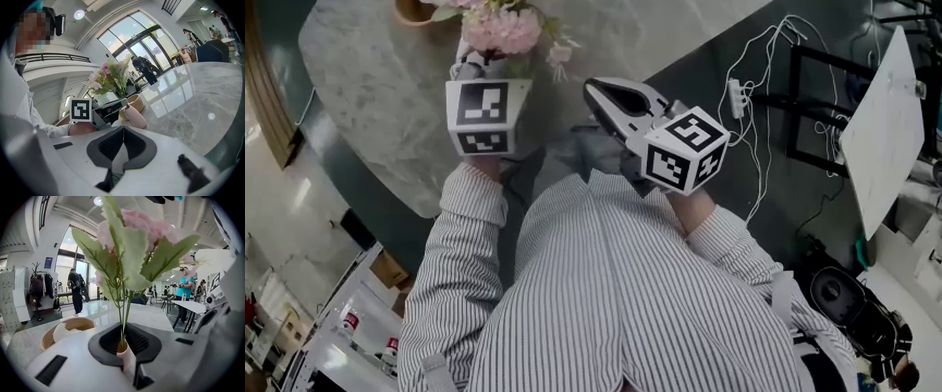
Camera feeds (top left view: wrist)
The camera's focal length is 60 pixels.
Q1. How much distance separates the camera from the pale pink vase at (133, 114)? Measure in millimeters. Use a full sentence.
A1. The pale pink vase at (133, 114) lies at roughly 239 millimeters from the camera.

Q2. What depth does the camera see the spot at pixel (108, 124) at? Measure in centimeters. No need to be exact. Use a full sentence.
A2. The camera is separated from the spot at pixel (108, 124) by 17 centimeters.

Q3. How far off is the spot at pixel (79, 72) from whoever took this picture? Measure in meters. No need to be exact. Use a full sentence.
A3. Seen from the camera, the spot at pixel (79, 72) lies at a depth of 1.92 meters.

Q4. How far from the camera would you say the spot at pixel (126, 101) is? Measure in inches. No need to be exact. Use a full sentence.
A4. The depth of the spot at pixel (126, 101) is 8 inches.

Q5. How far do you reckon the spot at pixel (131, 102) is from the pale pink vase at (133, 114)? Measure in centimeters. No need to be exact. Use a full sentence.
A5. The distance from the spot at pixel (131, 102) to the pale pink vase at (133, 114) is 24 centimeters.

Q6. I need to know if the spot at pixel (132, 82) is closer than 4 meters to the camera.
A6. Yes.

